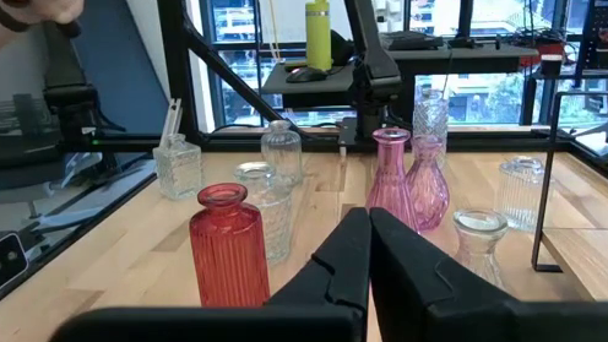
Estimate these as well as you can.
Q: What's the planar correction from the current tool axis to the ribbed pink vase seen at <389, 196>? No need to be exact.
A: Go 4cm to the right and 12cm down.
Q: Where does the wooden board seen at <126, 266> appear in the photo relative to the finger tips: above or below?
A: The wooden board seen at <126, 266> appears below the finger tips in the photo.
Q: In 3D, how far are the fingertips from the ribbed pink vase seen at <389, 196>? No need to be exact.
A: It measures 28cm.
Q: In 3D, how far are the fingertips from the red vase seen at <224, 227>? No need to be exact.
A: It measures 19cm.
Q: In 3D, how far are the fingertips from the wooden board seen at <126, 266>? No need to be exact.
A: It measures 41cm.
